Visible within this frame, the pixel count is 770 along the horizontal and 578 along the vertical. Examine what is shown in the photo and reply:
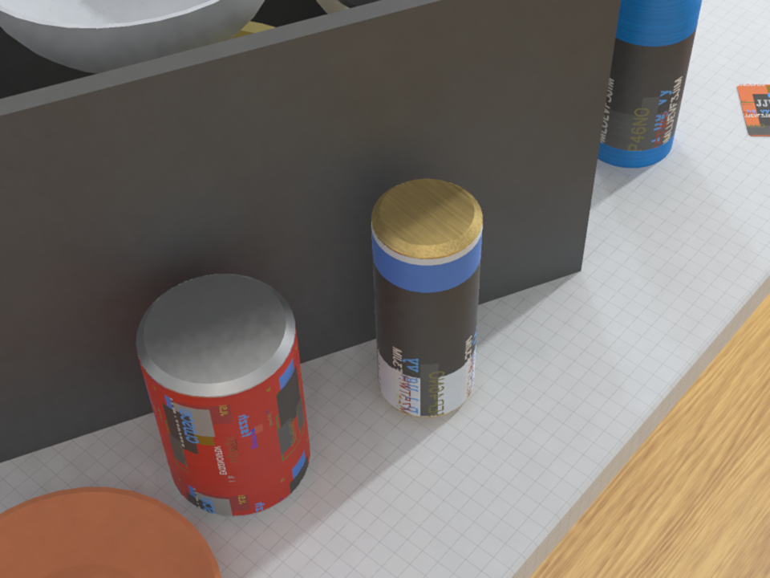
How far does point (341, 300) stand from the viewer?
0.659 meters

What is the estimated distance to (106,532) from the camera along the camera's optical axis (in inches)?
23.64

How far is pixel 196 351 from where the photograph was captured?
55.0cm

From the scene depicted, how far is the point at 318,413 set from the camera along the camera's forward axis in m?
0.661

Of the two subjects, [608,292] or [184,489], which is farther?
[608,292]

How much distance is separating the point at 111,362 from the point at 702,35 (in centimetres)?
50.1

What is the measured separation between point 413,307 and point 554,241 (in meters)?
0.143

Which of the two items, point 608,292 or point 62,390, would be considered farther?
point 608,292

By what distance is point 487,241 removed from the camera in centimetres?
67.2

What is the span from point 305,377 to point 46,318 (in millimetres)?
156

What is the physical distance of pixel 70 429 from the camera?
2.122 feet

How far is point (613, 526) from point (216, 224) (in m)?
1.068

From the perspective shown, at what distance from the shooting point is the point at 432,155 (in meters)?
0.607

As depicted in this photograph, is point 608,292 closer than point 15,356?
No

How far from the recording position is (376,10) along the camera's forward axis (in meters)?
0.536

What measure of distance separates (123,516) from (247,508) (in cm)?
6.1

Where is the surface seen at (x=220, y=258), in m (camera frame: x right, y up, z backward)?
(-0.081, 0.015, -0.600)

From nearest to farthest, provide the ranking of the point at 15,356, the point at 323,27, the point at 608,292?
the point at 323,27 < the point at 15,356 < the point at 608,292

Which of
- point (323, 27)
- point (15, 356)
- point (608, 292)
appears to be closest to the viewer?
point (323, 27)

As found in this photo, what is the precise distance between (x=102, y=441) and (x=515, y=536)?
22.6cm

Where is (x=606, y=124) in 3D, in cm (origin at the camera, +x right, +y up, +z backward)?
(14.1, 10.5, -76.7)

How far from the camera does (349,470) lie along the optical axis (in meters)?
0.636

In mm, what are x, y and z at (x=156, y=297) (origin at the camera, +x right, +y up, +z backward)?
(-114, -4, -602)
